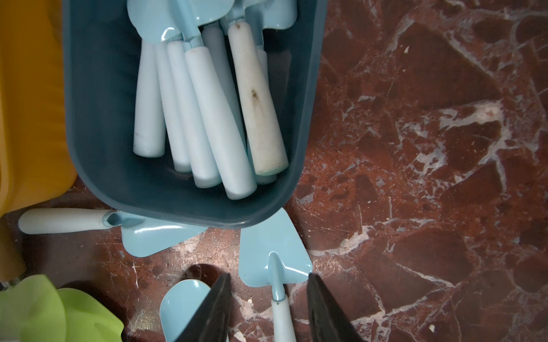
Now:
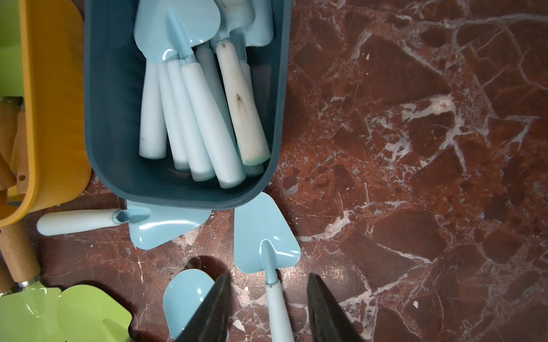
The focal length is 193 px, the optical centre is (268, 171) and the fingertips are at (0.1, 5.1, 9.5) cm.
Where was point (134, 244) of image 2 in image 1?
[127, 251]
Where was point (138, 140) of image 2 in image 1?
[132, 135]
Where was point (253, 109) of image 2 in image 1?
[271, 109]
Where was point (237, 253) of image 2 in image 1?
[241, 264]
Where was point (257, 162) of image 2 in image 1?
[272, 173]
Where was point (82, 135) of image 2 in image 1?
[63, 125]
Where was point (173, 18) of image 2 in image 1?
out of view
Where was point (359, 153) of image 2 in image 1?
[386, 163]
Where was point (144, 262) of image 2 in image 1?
[140, 267]
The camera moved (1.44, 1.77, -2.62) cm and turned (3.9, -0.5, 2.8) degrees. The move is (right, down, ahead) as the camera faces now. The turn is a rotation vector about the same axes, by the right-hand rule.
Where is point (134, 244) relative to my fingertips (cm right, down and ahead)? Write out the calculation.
Same point in image 1: (127, 251)
Lens distortion: small
Corrected for the turn = (127, 251) rotated by (-3.9, 0.5, -2.8) degrees = (130, 273)
Shift in y = 273 - 244 = 29 px
Pixels from centre = 273 - 171 = 102 px
Depth = (focal length · move down - pixels from centre · move ahead) / shift = (193 · 1.77 - 102 · (-2.62)) / 29 = (341.61 - (-267.24)) / 29 = 608.85 / 29 = 21.0 cm
Right of the camera ≈ -14.6 cm
Down from the camera ≈ 7.5 cm
From the fingertips = (right, down, depth) - fingertips = (-14.6, 7.5, 21.0) - (0.1, 5.1, 9.5) = (-14.7, 2.4, 11.5) cm
Between the fingers? no
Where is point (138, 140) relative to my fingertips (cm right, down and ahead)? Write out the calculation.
Same point in image 1: (132, 135)
Lens distortion: small
Corrected for the turn = (132, 135) rotated by (-3.9, 0.5, -2.8) degrees = (134, 155)
Shift in y = 155 - 140 = 15 px
Pixels from centre = 155 - 171 = -16 px
Depth = (focal length · move down - pixels from centre · move ahead) / shift = (193 · 1.77 - (-16) · (-2.62)) / 15 = (341.61 - 41.92) / 15 = 299.69 / 15 = 20.0 cm
Right of the camera = (x - centre x) · depth / focal length = (138 - 268) · 20.0 / 193 = -13.5 cm
Down from the camera = (y - centre y) · depth / focal length = (140 - 171) · 20.0 / 193 = -3.2 cm
From the fingertips = (right, down, depth) - fingertips = (-13.5, -3.2, 20.0) - (0.1, 5.1, 9.5) = (-13.6, -8.3, 10.5) cm
Between the fingers? no
